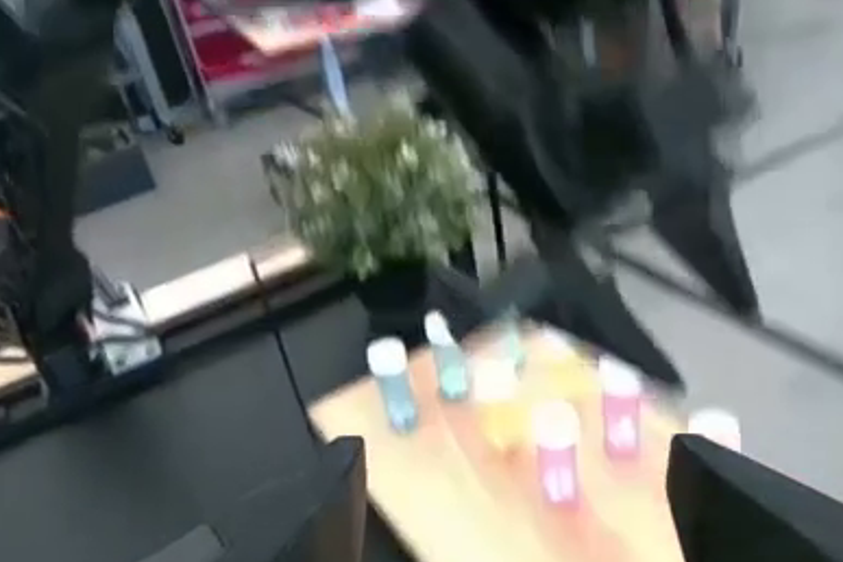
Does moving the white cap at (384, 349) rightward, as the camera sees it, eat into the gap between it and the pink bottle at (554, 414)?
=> yes
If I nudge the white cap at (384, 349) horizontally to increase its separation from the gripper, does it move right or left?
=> left
